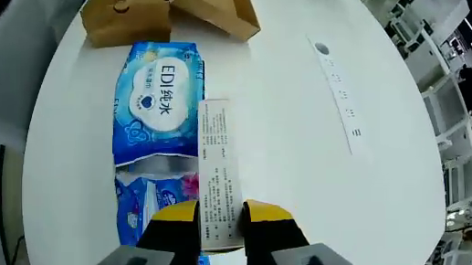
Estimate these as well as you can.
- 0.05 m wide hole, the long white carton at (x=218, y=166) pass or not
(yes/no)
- Yes
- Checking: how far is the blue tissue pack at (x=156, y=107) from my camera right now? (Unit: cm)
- 22.2 cm
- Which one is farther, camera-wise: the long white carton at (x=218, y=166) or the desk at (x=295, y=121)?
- The desk
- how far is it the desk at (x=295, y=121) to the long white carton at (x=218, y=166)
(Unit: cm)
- 20.7 cm
